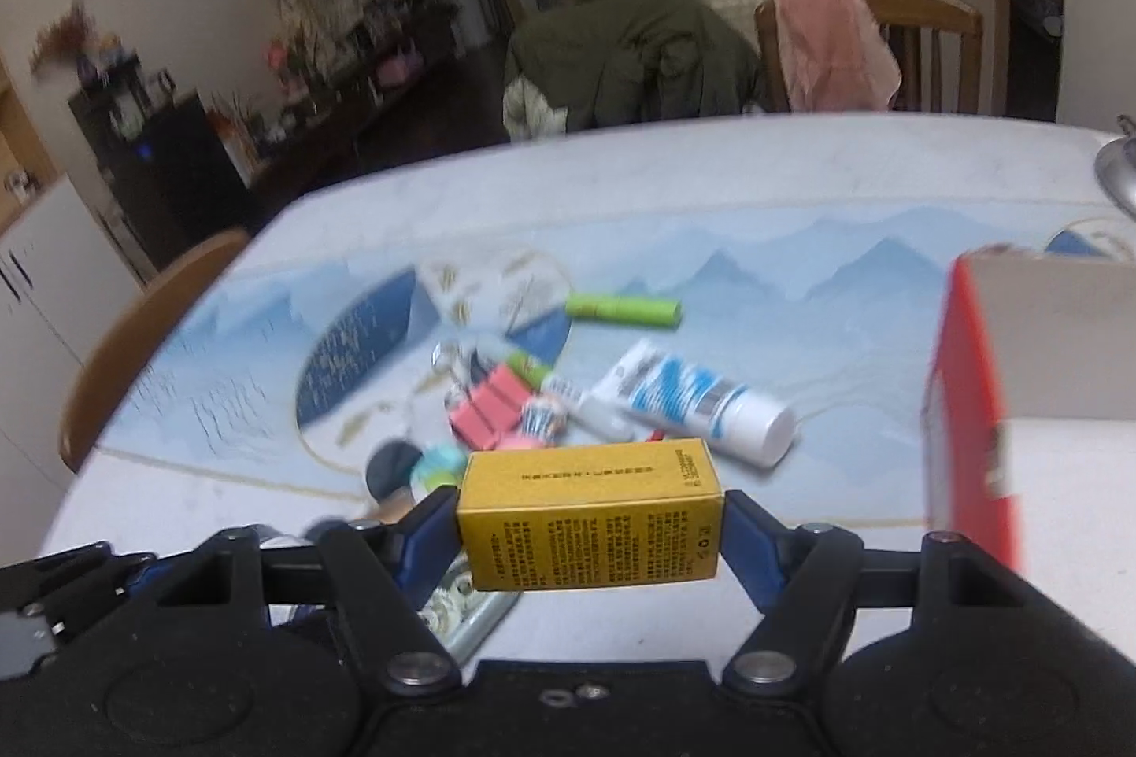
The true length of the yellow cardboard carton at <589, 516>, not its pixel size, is 5.8cm.
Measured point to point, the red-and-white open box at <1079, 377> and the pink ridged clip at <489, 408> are 35.0cm apart.
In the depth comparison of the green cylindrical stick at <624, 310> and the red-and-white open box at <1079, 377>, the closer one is the red-and-white open box.
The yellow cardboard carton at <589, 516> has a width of 3.5cm.
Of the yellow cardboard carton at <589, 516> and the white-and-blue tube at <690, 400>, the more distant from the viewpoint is the white-and-blue tube.
